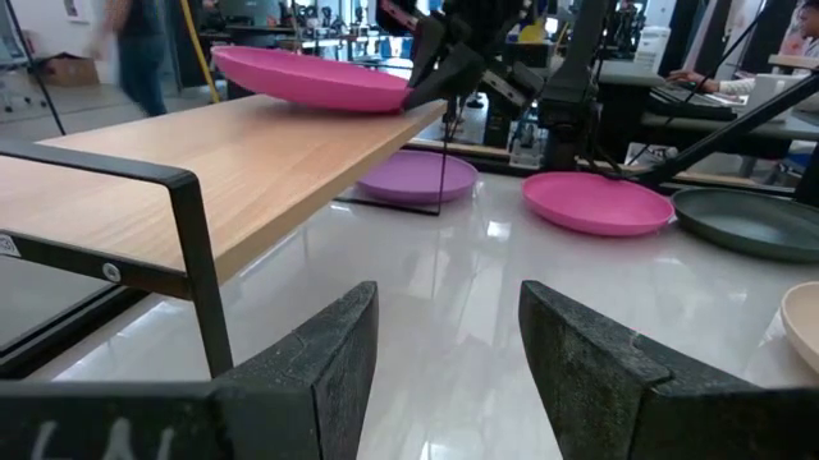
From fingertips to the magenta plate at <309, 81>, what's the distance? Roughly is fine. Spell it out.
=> Twenty-eight centimetres.
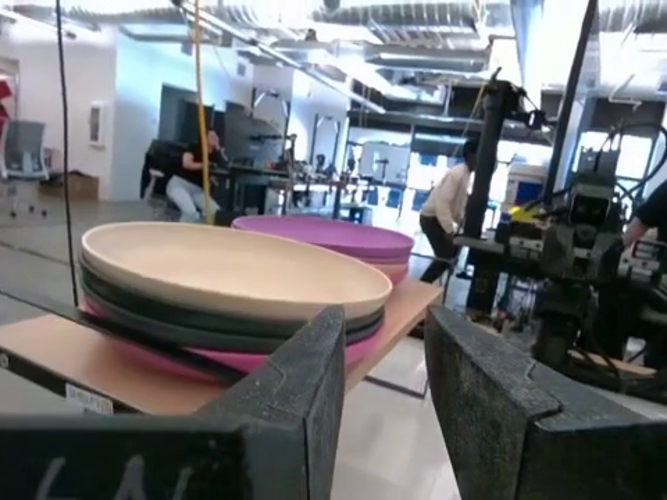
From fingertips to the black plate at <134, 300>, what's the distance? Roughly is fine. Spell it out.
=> Fifteen centimetres.
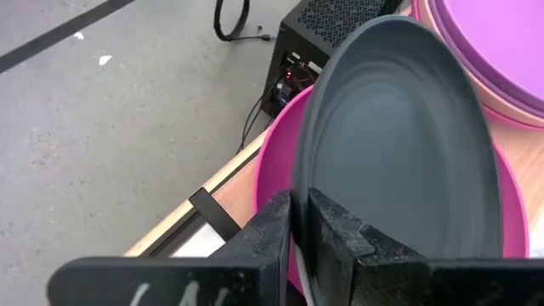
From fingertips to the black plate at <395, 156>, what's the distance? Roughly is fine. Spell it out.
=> Nine centimetres.
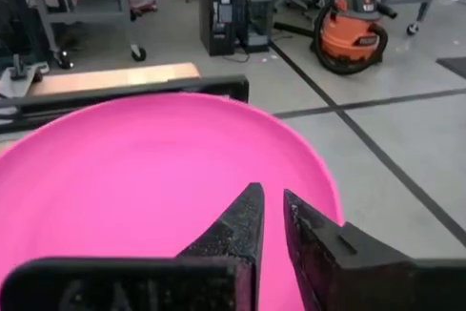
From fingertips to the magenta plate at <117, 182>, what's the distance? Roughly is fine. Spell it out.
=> Thirteen centimetres.
